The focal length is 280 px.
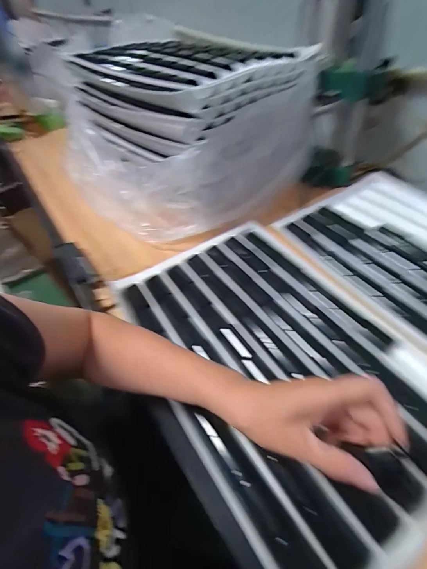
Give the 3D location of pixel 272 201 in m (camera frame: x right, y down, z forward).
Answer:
(0.131, -0.185, 0.622)

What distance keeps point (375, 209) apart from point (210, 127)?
0.403 m

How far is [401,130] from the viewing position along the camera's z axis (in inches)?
26.26

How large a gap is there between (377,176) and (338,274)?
0.350 meters

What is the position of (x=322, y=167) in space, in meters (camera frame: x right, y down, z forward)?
(0.269, -0.289, 0.696)

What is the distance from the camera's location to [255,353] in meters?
0.415

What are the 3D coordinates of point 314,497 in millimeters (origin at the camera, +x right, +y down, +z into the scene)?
(109, 230, 303)

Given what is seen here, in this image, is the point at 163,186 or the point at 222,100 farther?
the point at 163,186

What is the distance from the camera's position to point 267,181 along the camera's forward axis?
599 mm

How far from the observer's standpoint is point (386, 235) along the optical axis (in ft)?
1.837

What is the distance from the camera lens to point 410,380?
0.391m

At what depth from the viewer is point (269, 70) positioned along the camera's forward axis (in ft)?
1.707

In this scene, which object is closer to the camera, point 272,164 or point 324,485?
point 324,485

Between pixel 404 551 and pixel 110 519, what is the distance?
0.284 m

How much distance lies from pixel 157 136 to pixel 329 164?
0.426 meters

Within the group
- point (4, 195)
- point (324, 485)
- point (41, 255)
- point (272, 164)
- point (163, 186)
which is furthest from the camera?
point (4, 195)

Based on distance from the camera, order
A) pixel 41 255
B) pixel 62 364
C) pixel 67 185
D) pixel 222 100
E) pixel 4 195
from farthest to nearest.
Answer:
pixel 4 195 > pixel 41 255 > pixel 67 185 > pixel 222 100 > pixel 62 364

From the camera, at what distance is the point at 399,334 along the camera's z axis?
0.424 meters

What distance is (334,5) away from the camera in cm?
52.7

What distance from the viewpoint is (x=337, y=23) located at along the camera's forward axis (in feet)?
1.790

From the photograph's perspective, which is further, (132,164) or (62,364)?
(132,164)

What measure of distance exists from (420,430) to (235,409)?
250 mm

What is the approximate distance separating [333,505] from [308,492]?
0.027m
